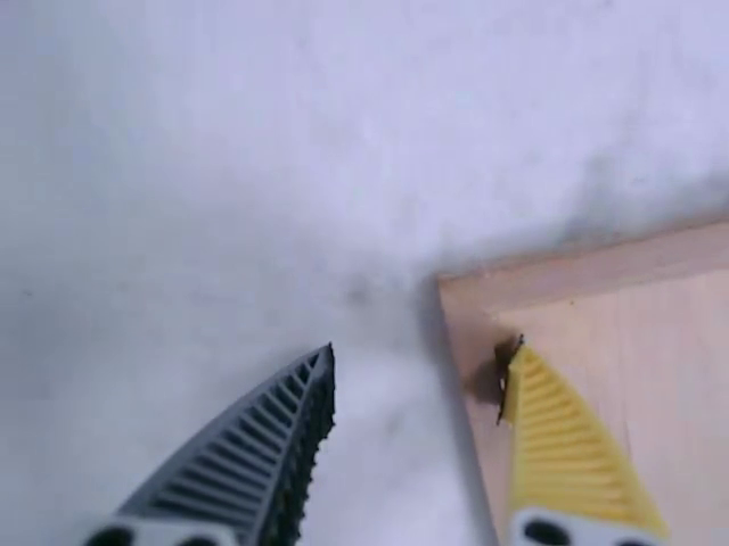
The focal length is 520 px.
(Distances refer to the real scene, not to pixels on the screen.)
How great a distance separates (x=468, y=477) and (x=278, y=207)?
0.268ft

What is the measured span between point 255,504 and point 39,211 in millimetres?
76

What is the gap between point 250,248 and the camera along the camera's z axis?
4.40 inches

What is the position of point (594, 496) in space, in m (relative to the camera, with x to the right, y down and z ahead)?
(0.040, 0.038, 0.086)

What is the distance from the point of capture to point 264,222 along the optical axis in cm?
11.0

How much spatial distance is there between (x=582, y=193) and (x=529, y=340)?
0.036 meters

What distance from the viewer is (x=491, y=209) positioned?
0.107m

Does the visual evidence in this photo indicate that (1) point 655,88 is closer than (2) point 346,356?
Yes

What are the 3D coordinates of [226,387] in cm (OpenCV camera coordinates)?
(-3.0, 2.9, 12.3)

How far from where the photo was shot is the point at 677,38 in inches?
3.77

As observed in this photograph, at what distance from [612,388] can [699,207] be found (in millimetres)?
45

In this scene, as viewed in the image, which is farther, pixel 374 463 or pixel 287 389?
pixel 374 463

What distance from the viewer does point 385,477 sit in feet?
0.429

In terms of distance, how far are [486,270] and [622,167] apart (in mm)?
33

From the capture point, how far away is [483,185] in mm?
106

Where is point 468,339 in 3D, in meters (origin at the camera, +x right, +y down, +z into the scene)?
(0.027, 0.017, 0.118)

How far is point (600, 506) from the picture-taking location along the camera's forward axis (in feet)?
0.276

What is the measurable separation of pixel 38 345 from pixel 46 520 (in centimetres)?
5.4

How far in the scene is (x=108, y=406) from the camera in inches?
4.99

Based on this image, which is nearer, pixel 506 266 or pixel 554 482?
pixel 554 482

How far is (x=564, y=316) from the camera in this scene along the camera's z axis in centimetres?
11.7
